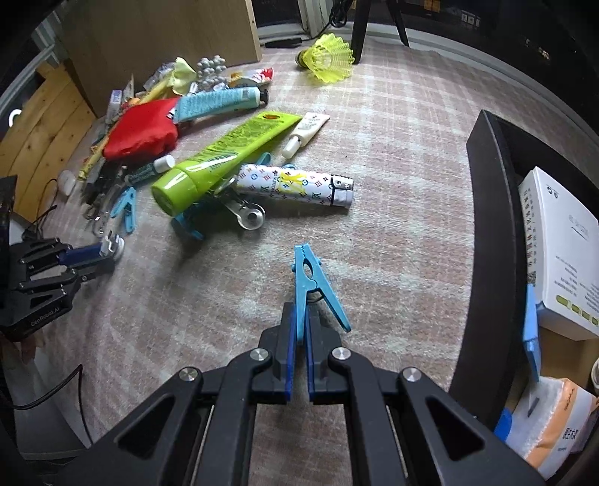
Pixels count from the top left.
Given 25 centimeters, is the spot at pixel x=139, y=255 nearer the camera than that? Yes
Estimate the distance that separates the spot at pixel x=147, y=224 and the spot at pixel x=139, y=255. 32 millimeters
